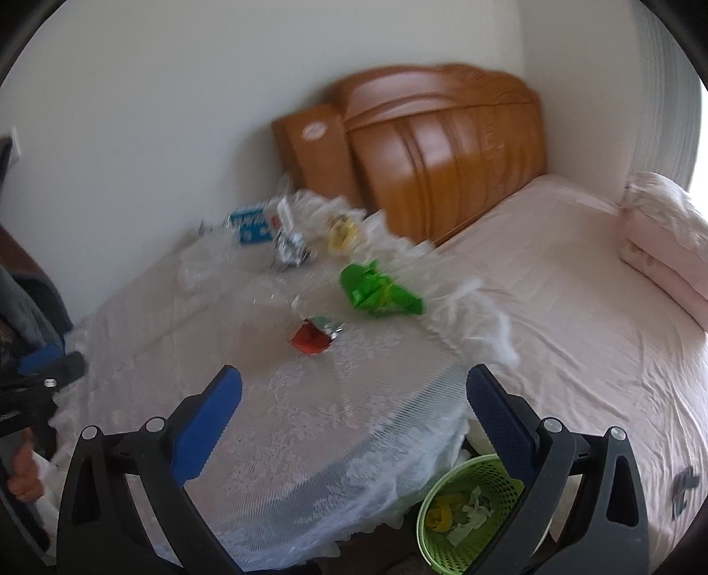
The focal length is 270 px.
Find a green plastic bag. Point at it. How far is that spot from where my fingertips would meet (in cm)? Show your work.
Where the fingertips would meet: pixel (355, 366), depth ≈ 12.9 cm
Green plastic bag: pixel (370, 290), depth ≈ 29.8 cm
Forward = object depth - fingertip depth = 29.8 - 12.9 = 16.9 cm
Right of the fingertips ≈ 1.7 cm
Down from the fingertips ≈ -3.8 cm
Total distance = √(forward² + right² + down²) = √(16.9² + 1.7² + (-3.8)²) = 17.4 cm
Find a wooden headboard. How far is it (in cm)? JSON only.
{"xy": [431, 146], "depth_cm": 67.8}
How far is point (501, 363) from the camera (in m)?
0.256
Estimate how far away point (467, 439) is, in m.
0.513
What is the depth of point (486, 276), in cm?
73.8
